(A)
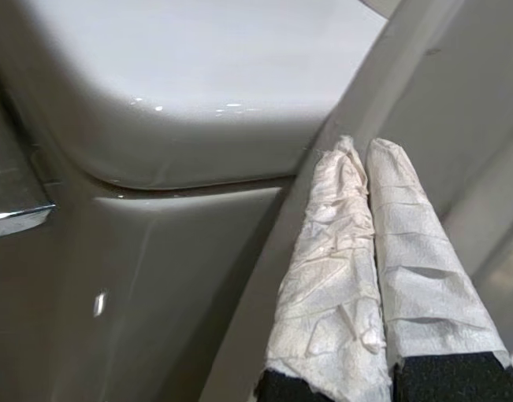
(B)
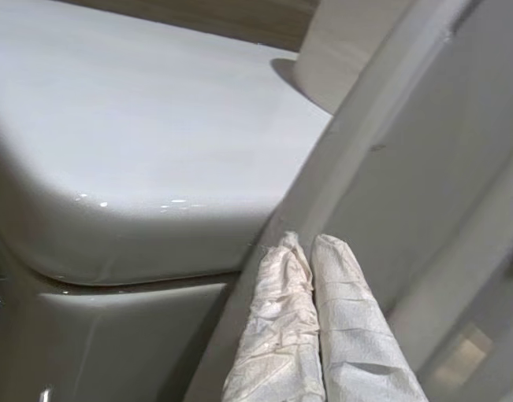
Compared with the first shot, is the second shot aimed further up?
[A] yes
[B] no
[A] yes
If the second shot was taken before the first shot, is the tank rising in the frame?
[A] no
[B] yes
[B] yes
